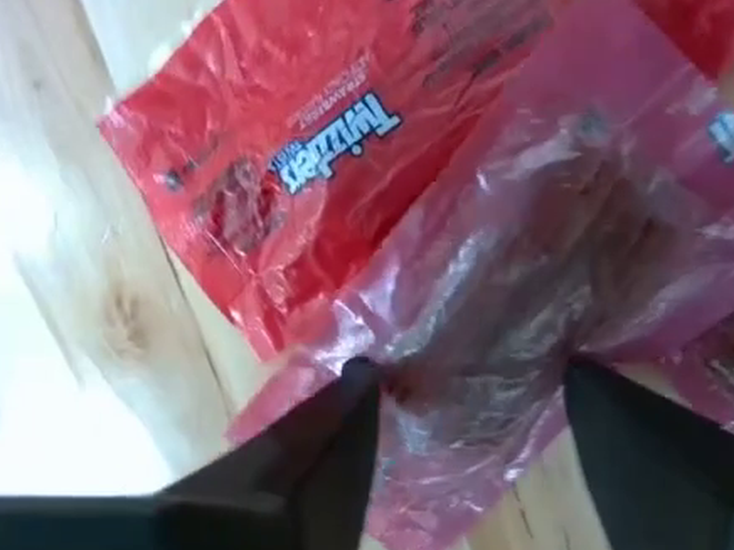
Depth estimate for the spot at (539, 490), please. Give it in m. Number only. 0.110
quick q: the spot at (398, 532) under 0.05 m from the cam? No
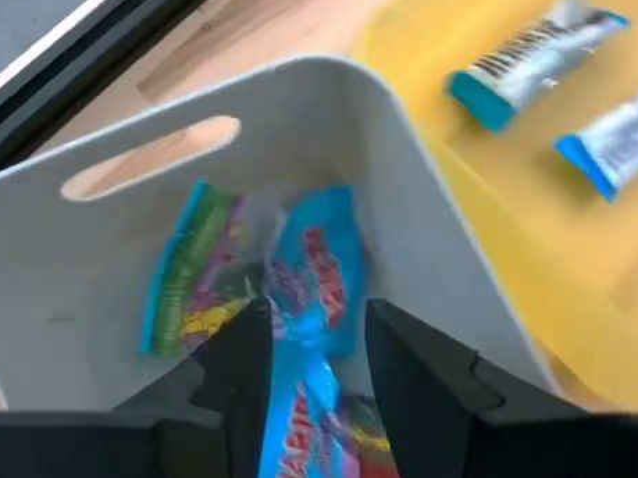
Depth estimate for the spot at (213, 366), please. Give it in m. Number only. 0.070
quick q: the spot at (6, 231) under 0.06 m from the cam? No
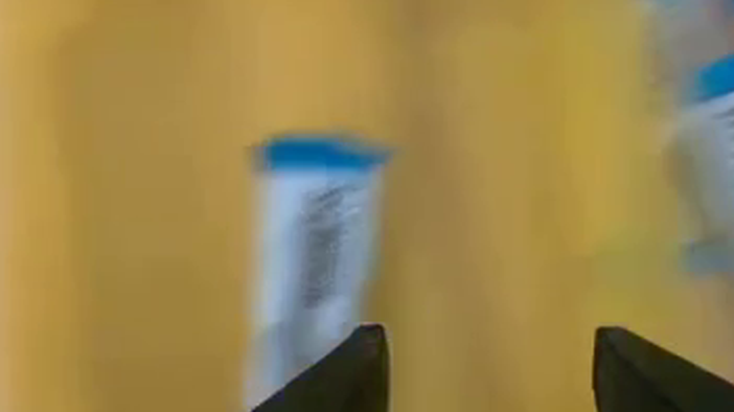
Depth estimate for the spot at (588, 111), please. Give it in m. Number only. 0.195
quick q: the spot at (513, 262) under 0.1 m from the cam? No
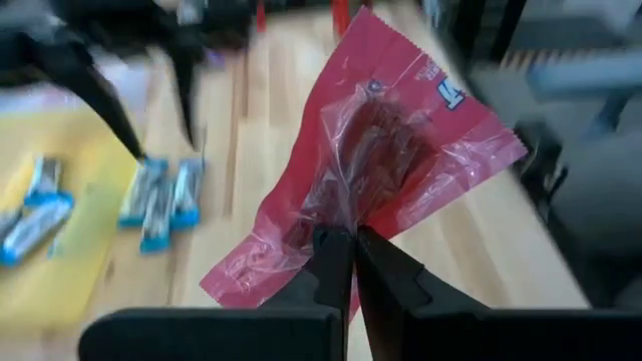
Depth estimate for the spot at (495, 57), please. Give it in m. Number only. 0.721
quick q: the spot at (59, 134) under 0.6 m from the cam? Yes
